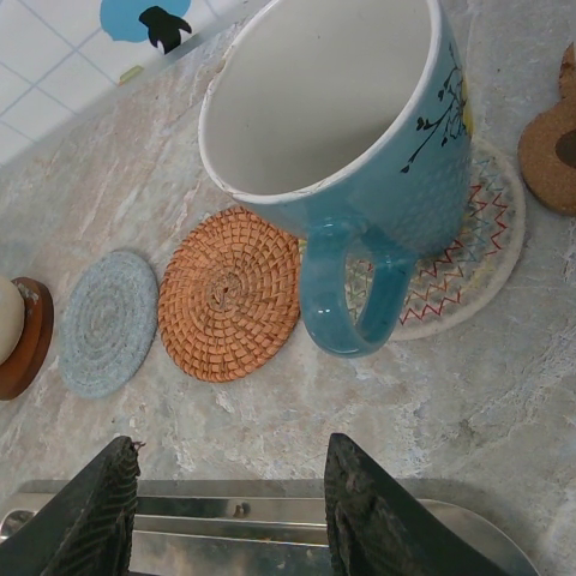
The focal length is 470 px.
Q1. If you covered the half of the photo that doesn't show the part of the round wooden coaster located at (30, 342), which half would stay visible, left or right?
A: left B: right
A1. A

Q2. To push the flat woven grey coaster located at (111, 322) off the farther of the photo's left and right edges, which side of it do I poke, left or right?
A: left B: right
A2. A

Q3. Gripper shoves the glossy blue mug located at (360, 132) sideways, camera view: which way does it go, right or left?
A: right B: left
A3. A

